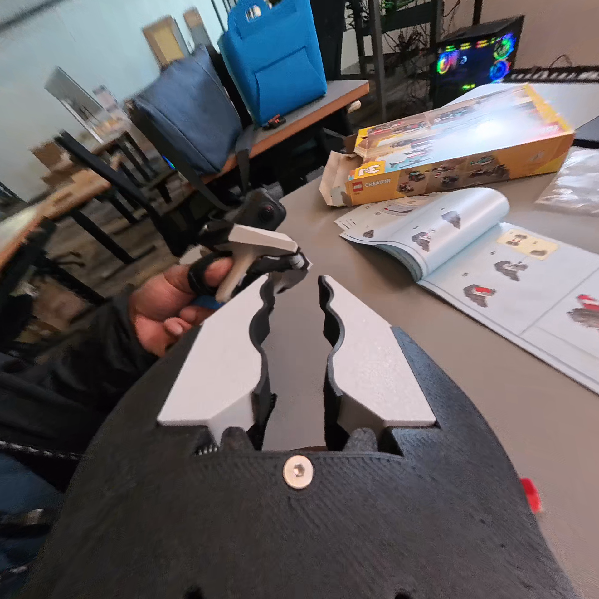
* **the open instruction booklet at column 486, row 259 observed depth:** 27.1 centimetres
* **far object the yellow lego box at column 454, row 155 vs the grey table at column 499, row 399:** the yellow lego box
* **the point at column 156, row 272 compared to the point at column 32, row 164, nearer:** the point at column 156, row 272
* **nearer to lens (the point at column 92, row 389 / the point at column 403, row 88):** the point at column 92, row 389
* **sensor-to-point at column 597, row 33 distance:** 166.4 centimetres
* **the point at column 108, row 280 distance from lens:** 242.9 centimetres
* **depth at the point at column 375, row 424:** 6.5 centimetres
